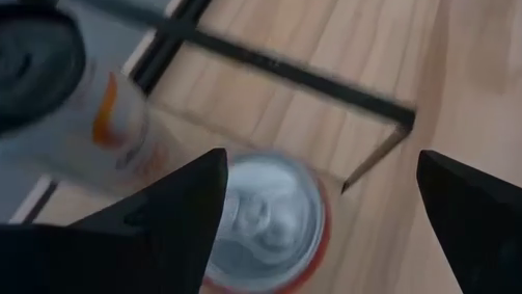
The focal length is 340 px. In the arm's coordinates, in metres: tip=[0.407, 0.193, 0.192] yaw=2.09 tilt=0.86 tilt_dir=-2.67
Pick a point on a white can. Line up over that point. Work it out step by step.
White can: pixel (60, 121)
Where the gripper would land: (322, 193)
Gap right in the image ≈ -0.091 m
Gap up in the image ≈ 0.015 m
Image right, in the arm's axes = (cos(yaw), sin(yaw)) = (cos(2.09), sin(2.09)) = (-0.496, 0.868)
Image up, in the arm's axes = (-sin(yaw), cos(yaw)) = (-0.868, -0.496)
Move = gap right · image right + gap up · image up = -0.091 · (-0.496, 0.868) + 0.015 · (-0.868, -0.496) = (0.032, -0.086) m
Goal = tip + move = (0.407, 0.193) + (0.032, -0.086) = (0.439, 0.107) m
Distance to move = √(0.032² + (-0.086)²) = 0.092 m
Lined up before the move (within 0.02 m)? 0.092 ≥ 0.02, so no
